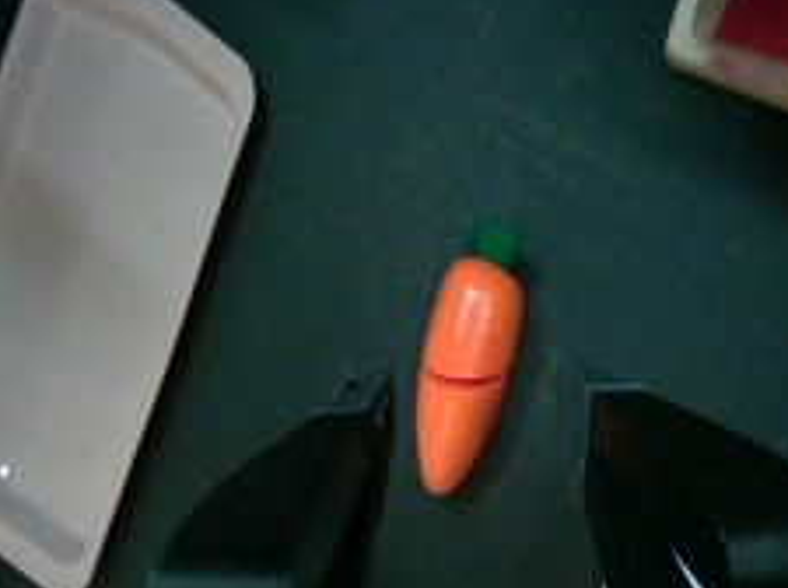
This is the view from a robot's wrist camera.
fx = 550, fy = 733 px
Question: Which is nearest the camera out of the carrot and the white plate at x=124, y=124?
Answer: the carrot

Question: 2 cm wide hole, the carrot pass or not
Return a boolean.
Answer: false

